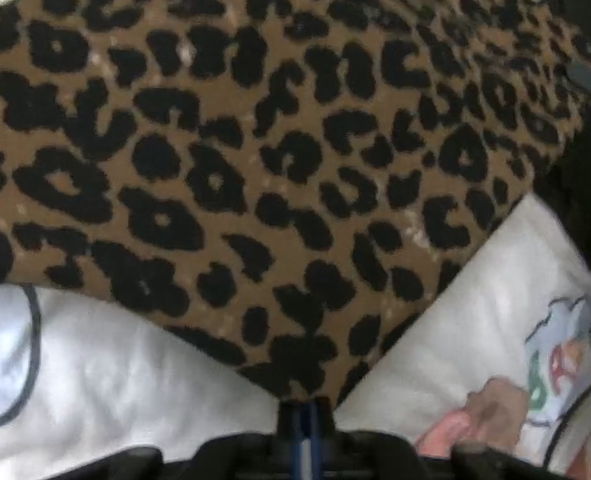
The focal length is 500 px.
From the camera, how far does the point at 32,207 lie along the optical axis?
141 millimetres

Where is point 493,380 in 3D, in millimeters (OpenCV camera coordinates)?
(118, 81, 265)

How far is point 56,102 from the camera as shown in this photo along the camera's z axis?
149 millimetres

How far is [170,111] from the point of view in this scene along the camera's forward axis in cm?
17.0

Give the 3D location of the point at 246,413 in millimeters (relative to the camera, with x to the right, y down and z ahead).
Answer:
(-18, 64, 174)

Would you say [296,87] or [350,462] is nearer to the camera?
[350,462]

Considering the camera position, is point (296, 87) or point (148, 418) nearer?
point (148, 418)

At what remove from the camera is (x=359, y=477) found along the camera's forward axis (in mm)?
89

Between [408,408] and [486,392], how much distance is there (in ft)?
0.220

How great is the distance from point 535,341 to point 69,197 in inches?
11.26

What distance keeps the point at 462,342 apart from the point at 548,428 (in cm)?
13.2

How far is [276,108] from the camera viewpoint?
0.192 m

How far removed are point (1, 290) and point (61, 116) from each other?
0.061m

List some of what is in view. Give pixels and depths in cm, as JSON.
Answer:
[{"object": "leopard-print garment", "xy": [203, 144], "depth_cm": 17.4}, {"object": "bed", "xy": [143, 360], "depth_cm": 15.6}]

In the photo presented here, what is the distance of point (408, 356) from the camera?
0.227 metres

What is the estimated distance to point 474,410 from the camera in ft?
0.835

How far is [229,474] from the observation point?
0.274ft

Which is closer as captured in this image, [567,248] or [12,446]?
[12,446]
